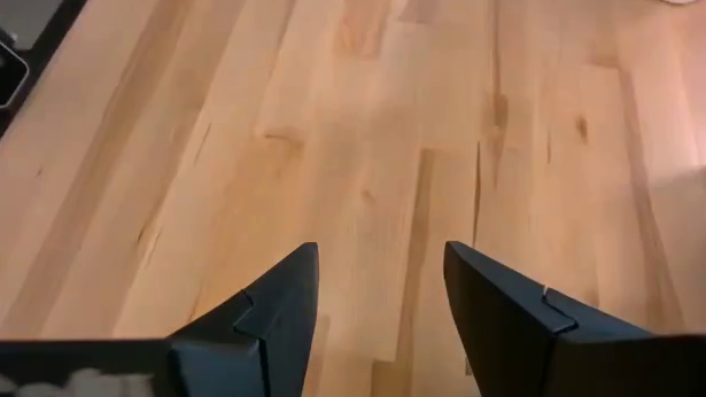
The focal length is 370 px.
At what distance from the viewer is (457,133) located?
0.977ft

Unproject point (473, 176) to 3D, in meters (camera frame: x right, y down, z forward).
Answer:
(0.091, -0.017, 0.284)

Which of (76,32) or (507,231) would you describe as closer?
(507,231)

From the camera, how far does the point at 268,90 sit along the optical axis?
1.012ft

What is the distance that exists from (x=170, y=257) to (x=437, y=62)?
262 mm

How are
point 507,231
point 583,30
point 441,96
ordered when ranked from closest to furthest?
point 507,231, point 441,96, point 583,30

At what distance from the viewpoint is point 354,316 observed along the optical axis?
243mm

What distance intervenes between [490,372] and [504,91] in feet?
0.918

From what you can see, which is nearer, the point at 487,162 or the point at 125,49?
the point at 487,162

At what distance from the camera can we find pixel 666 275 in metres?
0.258

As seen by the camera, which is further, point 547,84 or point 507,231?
point 547,84

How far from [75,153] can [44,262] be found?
8.3 cm

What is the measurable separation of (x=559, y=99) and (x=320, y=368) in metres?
0.283

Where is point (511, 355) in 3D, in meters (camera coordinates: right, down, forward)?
(0.033, 0.033, 0.077)

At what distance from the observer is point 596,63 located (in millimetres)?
329

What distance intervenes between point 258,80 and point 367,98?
9.1 cm

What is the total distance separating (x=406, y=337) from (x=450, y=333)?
0.093 ft

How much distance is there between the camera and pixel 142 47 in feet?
1.057

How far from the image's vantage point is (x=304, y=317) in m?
0.085

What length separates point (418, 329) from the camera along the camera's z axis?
0.790 ft

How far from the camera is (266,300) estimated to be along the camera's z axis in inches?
2.80

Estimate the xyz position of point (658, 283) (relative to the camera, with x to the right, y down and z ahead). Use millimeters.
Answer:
(211, 59, 256)

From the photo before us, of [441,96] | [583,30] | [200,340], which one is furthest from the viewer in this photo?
[583,30]
